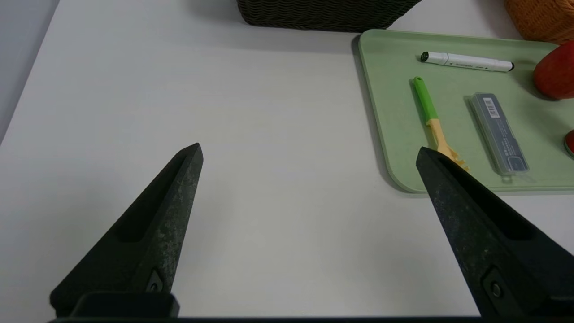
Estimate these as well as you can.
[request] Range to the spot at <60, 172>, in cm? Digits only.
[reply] 29.8
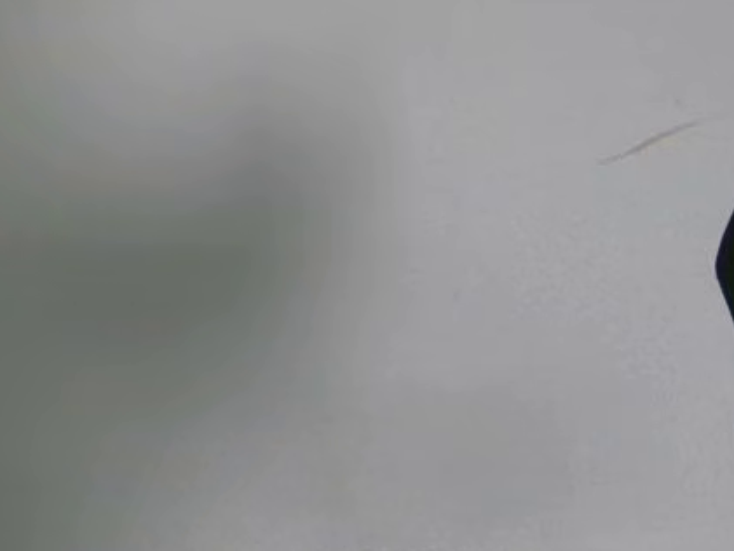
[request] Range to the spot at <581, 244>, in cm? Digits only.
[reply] 25.8
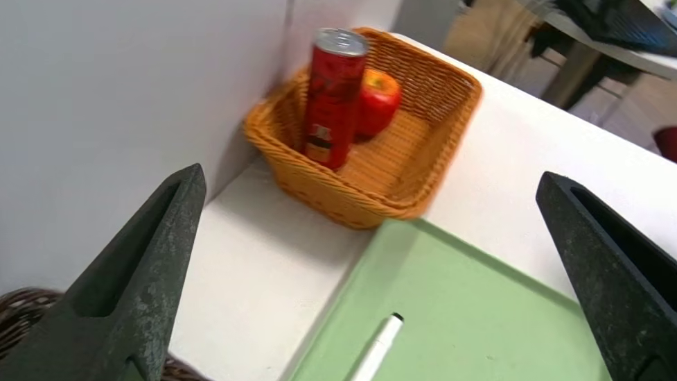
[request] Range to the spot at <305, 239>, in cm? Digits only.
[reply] 47.0
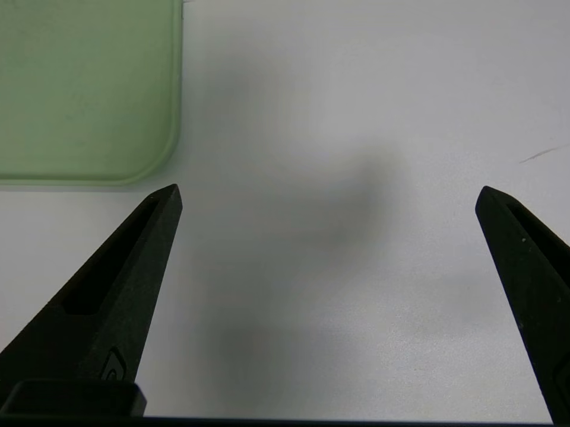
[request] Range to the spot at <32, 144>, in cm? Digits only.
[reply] 23.4
